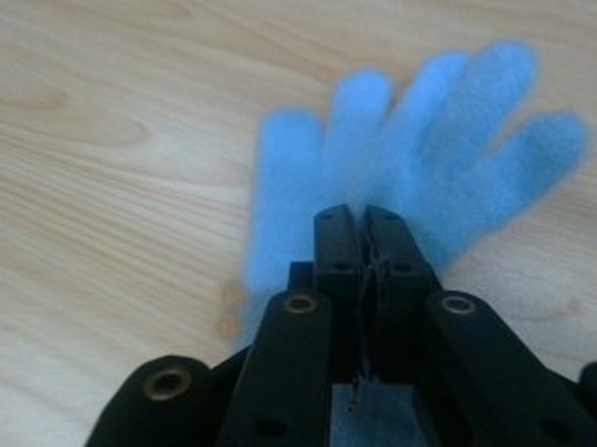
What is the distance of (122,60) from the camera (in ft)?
0.588

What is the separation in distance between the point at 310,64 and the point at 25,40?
13.2cm

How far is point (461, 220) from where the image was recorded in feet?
0.415

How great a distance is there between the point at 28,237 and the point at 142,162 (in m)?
0.048

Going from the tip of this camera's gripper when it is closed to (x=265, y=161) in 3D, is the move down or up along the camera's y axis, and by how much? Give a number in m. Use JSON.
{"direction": "up", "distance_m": 0.029}

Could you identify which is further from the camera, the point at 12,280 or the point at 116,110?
the point at 116,110

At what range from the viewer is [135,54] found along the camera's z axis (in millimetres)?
180

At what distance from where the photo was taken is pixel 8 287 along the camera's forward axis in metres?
0.144

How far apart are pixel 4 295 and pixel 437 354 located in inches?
5.77

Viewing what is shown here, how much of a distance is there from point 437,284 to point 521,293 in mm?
69

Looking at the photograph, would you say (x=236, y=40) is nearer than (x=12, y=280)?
No

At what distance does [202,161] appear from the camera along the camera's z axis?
15.7 cm

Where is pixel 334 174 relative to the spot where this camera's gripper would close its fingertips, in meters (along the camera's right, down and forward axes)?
(-0.001, -0.024, 0.028)

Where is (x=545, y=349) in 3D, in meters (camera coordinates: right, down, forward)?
(0.077, 0.039, 0.122)

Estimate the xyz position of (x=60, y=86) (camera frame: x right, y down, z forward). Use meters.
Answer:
(-0.102, -0.059, 0.176)

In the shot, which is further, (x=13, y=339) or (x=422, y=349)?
(x=13, y=339)

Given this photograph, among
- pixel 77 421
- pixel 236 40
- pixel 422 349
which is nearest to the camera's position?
pixel 422 349

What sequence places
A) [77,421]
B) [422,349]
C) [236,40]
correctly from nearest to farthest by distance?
1. [422,349]
2. [77,421]
3. [236,40]

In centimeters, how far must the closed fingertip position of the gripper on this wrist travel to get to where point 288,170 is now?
4.3

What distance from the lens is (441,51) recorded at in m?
0.167

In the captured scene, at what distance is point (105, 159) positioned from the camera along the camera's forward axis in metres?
0.161

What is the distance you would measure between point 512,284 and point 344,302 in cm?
7.9

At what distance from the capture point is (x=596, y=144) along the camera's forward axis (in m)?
0.146

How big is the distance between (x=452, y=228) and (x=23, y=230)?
152 mm

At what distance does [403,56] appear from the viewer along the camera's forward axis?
168 millimetres

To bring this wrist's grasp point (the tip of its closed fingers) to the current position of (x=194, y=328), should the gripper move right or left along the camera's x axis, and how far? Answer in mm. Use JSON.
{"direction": "left", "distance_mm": 47}

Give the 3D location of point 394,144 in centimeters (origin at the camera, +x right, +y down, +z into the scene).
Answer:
(3.4, -2.8, 14.0)
